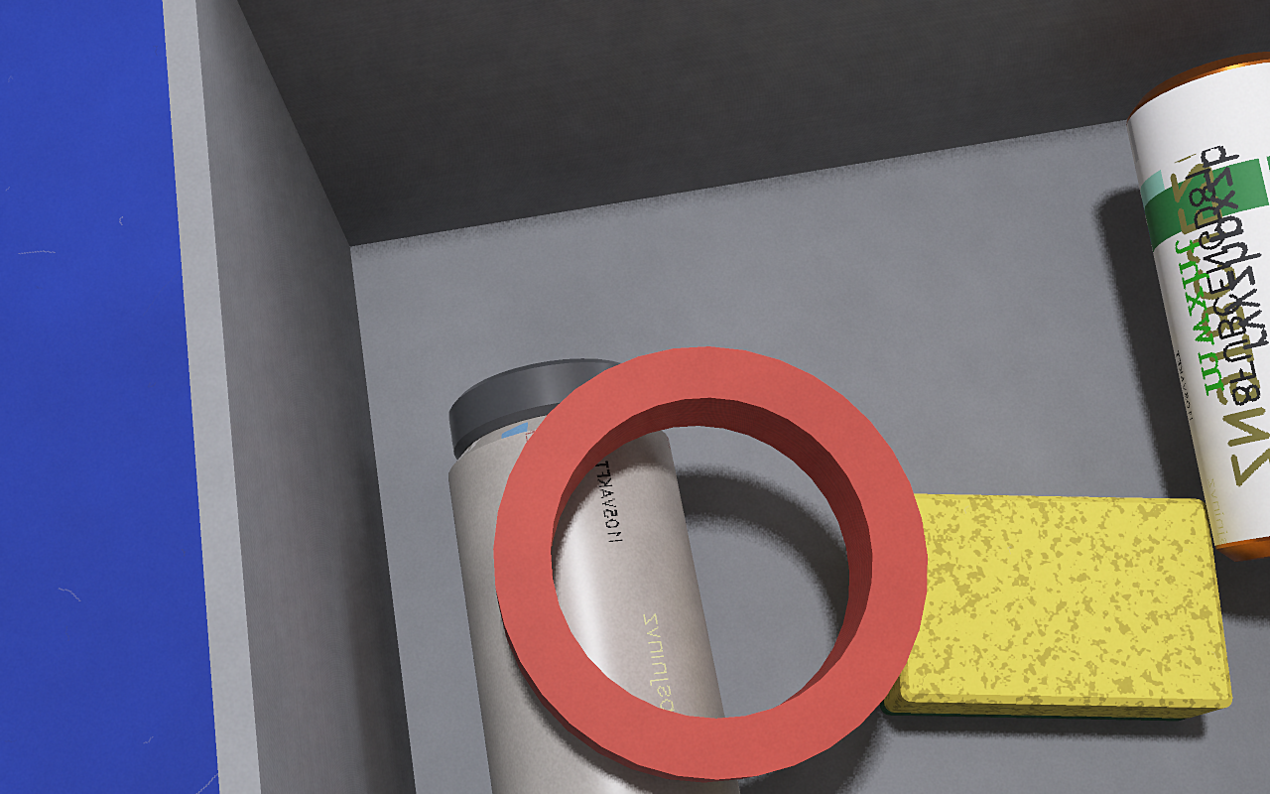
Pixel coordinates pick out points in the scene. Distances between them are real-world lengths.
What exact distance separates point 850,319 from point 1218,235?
0.114 meters

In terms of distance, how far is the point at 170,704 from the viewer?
1.262 ft

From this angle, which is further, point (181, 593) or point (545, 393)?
point (181, 593)

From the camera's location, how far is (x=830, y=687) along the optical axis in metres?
0.300

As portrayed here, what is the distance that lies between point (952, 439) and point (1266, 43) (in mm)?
161

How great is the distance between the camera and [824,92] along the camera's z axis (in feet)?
1.300

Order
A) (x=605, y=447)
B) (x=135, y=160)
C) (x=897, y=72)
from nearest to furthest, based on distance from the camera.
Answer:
(x=605, y=447) < (x=897, y=72) < (x=135, y=160)

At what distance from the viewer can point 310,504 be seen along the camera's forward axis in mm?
293

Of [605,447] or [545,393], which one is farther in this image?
[545,393]

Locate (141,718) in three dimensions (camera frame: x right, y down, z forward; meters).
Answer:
(-0.144, 0.094, 0.383)

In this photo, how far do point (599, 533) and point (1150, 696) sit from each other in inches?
6.02

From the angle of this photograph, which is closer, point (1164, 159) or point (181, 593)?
point (1164, 159)

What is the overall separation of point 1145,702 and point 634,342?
0.598ft

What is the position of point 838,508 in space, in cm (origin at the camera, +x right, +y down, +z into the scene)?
(5.2, 2.8, 33.2)

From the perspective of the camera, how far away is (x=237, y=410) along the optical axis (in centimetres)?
24.2

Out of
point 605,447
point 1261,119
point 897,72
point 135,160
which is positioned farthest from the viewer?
point 135,160

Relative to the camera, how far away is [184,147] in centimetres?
25.4

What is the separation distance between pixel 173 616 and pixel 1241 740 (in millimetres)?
315

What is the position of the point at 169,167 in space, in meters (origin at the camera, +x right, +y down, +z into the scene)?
(-0.158, -0.078, 0.446)

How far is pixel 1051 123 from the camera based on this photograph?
44.1 centimetres

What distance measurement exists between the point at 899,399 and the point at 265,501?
22.5 centimetres

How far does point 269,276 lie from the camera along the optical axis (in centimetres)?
29.2

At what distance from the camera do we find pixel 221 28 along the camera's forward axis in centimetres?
28.7
